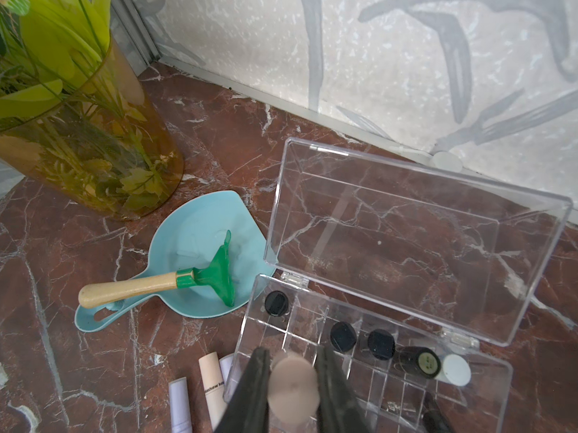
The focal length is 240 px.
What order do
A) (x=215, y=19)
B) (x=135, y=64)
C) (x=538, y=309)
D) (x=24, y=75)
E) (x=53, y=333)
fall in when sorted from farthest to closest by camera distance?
1. (x=135, y=64)
2. (x=215, y=19)
3. (x=53, y=333)
4. (x=538, y=309)
5. (x=24, y=75)

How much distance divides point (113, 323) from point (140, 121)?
0.221m

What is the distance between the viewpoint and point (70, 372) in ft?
0.878

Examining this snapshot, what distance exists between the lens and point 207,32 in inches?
16.68

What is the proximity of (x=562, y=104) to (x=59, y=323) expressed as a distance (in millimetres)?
596

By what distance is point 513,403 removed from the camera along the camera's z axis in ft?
0.723

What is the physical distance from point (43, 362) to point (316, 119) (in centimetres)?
45.6

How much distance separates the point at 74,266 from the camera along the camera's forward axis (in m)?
0.322

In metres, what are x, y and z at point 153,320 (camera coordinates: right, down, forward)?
(-0.156, 0.112, 0.282)

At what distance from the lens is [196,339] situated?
27.0 cm

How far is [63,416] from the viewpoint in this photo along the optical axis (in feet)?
0.824

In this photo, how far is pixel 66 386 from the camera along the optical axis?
0.263 metres

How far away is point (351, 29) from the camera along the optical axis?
298mm

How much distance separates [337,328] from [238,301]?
12.8 cm

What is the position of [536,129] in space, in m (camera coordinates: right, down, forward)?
(0.278, -0.091, 0.272)

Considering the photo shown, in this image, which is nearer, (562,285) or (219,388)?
(219,388)

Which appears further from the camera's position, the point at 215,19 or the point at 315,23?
the point at 215,19
